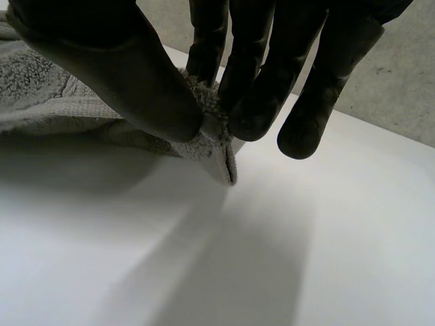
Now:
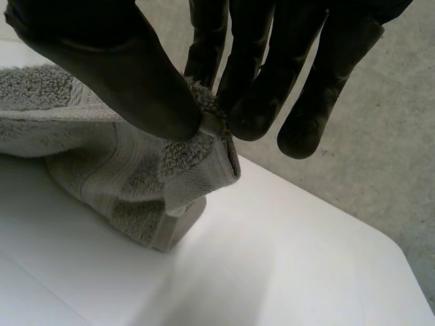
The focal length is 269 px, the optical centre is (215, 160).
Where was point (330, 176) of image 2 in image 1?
[387, 97]
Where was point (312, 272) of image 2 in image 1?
[383, 188]
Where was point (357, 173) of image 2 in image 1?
[421, 89]
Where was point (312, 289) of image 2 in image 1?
[387, 203]
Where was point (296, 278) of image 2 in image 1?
[367, 193]
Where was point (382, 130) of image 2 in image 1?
out of view
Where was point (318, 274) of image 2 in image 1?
[390, 189]
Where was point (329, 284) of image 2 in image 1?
[406, 199]
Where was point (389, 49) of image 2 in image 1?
out of view
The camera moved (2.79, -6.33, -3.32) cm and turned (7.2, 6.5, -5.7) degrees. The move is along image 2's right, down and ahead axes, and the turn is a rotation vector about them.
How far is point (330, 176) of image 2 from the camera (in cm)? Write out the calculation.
Match in image 1: (387, 97)
Lens distortion: small
With the camera's turn undone = (387, 97) rotated by (-7.2, -6.5, 5.7) degrees = (348, 149)
Parallax in y = 149 − 176 = -27 px
Pixels from centre = 149 − 160 = -11 px
Depth = (focal length × move down − pixels from centre × move ahead) / parallax = (269 × (-6.33) − (-11) × (-3.32)) / (-27) = (-1702.77 − 36.52) / (-27) = -1739.29 / (-27) = 64.4 cm
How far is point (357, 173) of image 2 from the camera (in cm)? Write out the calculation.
Match in image 1: (421, 89)
Lens distortion: small
With the camera's turn undone = (421, 89) rotated by (-7.2, -6.5, 5.7) degrees = (377, 145)
Parallax in y = 145 − 173 = -28 px
Pixels from centre = 145 − 160 = -15 px
Depth = (focal length × move down − pixels from centre × move ahead) / parallax = (269 × (-6.33) − (-15) × (-3.32)) / (-28) = (-1702.77 − 49.8) / (-28) = -1752.57 / (-28) = 62.6 cm
